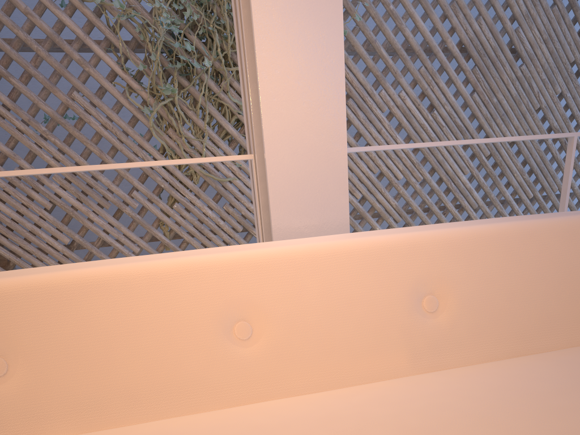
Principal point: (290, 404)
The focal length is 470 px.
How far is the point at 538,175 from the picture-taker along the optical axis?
285 cm

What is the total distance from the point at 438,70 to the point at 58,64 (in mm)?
1869

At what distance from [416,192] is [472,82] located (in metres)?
0.61

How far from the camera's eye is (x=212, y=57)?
1998 mm

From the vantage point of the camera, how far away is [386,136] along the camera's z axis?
2436mm

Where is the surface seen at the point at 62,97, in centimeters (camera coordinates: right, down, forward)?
(-93, -126, 191)

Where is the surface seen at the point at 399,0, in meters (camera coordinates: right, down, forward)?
(0.53, -1.95, 2.25)

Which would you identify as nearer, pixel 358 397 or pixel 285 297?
pixel 358 397

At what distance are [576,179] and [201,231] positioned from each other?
249 cm

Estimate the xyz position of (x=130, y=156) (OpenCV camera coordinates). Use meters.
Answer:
(-0.71, -1.10, 2.06)

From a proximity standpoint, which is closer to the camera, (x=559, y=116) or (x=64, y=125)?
(x=64, y=125)

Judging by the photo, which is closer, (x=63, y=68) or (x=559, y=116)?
(x=63, y=68)

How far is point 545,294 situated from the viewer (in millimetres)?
568

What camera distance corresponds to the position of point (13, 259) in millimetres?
2036

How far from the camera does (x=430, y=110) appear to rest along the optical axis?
253 centimetres

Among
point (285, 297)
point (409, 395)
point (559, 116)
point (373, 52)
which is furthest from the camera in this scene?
point (559, 116)

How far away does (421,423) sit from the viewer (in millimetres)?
393

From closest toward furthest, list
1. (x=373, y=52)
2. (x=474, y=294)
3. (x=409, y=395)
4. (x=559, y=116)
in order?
(x=409, y=395) → (x=474, y=294) → (x=373, y=52) → (x=559, y=116)

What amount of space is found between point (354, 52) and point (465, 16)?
1.99ft

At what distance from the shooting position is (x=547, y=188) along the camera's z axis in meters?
2.90

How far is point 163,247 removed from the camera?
90.3 inches

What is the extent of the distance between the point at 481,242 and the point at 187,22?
2.16m

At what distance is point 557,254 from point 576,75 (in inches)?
124
